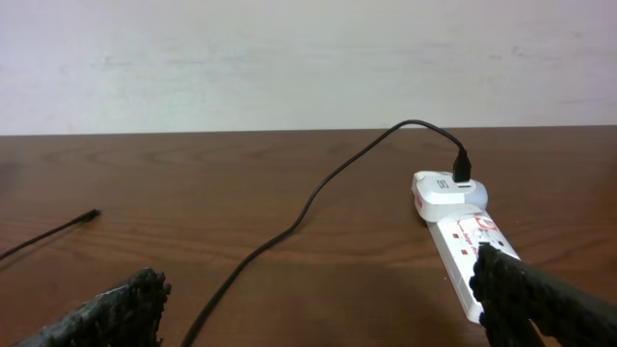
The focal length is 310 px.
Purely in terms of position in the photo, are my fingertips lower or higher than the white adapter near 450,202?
In the photo, the fingertips appear lower than the white adapter near 450,202.

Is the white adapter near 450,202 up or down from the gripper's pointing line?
The gripper should go down.

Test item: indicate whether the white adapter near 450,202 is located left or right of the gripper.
Should be right.

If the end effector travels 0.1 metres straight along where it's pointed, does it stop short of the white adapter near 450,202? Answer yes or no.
Yes.

